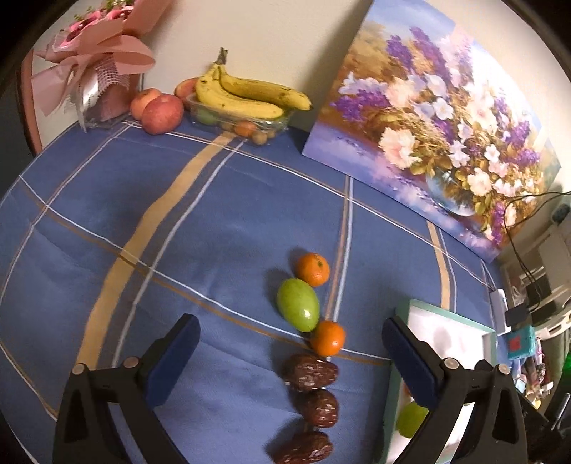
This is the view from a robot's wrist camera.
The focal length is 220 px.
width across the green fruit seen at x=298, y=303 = 5 centimetres
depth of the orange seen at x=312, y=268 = 22 centimetres
